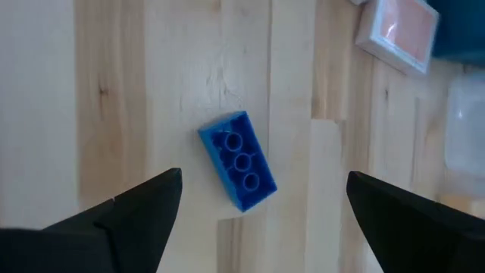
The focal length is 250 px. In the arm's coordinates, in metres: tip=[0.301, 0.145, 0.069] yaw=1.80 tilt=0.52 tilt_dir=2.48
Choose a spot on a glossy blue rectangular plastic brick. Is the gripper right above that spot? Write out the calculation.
Glossy blue rectangular plastic brick: pixel (228, 136)
Going straight down, the gripper lands at: (221, 161)
Offset right in the picture ≈ 0.004 m
Offset up in the picture ≈ 0.017 m
Picture right, in the arm's axes = (cos(yaw), sin(yaw)) = (cos(1.80), sin(1.80)) = (-0.227, 0.974)
Picture up, in the arm's axes = (-sin(yaw), cos(yaw)) = (-0.974, -0.227)
Move = offset right · picture right + offset up · picture up = 0.004 · (-0.227, 0.974) + 0.017 · (-0.974, -0.227) = (-0.017, 0.000) m
New position = tip + move = (0.301, 0.145) + (-0.017, 0.000) = (0.284, 0.145) m
Length of the move = √((-0.017)² + 0.000²) = 0.017 m
Lined up (within 0.02 m)? 0.017 < 0.02, so yes
